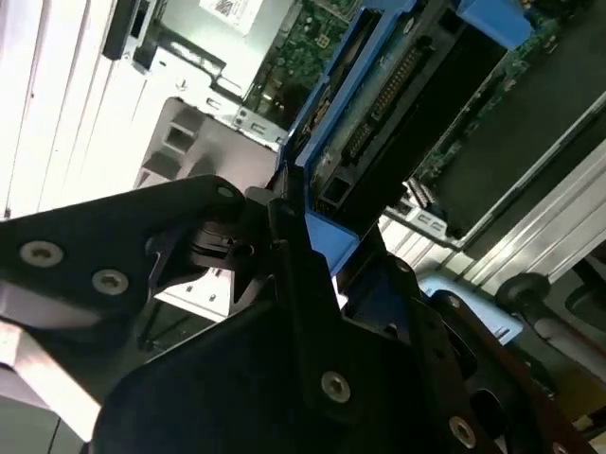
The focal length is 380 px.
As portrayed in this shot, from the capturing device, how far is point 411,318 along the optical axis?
0.093 meters

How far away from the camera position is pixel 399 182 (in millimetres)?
121

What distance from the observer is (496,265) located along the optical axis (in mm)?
579

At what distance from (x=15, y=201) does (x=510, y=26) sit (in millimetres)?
630

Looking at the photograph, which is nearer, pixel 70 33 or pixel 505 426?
pixel 505 426

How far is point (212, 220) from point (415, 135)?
0.214 ft

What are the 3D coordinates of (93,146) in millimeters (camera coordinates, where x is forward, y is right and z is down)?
(483, -269, -103)

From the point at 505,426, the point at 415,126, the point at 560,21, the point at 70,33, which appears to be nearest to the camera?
the point at 505,426

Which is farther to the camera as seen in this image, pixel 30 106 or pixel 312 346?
pixel 30 106

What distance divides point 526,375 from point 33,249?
0.116 metres

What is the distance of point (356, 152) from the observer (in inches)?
4.83

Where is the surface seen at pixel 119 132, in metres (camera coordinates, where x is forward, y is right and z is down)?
(0.473, -0.230, -0.117)

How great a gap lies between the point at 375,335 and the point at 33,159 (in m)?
0.563

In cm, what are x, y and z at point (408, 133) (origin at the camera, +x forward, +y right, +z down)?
(11.4, 3.3, -2.8)

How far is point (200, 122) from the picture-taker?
0.456 m

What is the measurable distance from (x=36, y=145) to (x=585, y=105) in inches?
23.99

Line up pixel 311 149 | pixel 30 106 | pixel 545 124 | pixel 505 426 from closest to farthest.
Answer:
pixel 505 426
pixel 311 149
pixel 545 124
pixel 30 106

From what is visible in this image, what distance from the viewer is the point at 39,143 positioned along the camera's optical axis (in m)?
0.481

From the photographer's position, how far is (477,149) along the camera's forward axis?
451 mm

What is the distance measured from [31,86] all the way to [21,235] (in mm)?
496

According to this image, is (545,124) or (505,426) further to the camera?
(545,124)

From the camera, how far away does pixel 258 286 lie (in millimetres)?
97

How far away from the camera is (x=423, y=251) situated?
56.6cm
